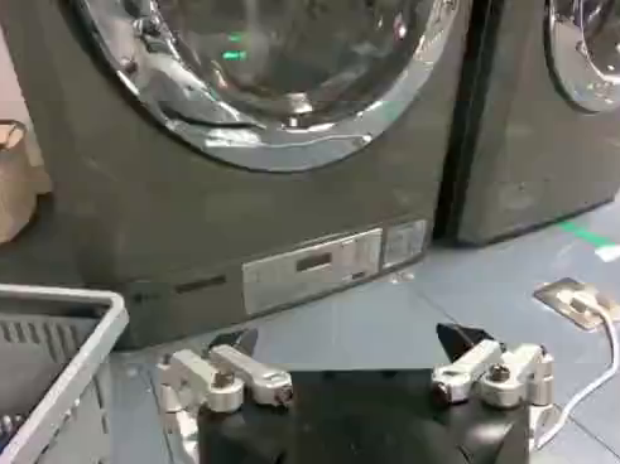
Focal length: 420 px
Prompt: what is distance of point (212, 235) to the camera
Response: 0.658 meters.

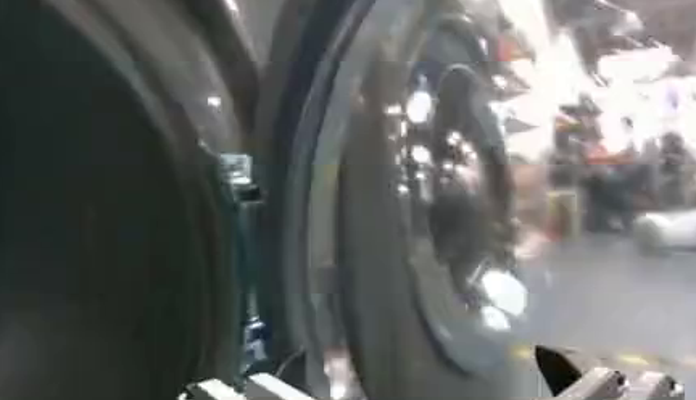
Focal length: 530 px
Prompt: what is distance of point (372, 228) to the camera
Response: 0.611 meters.

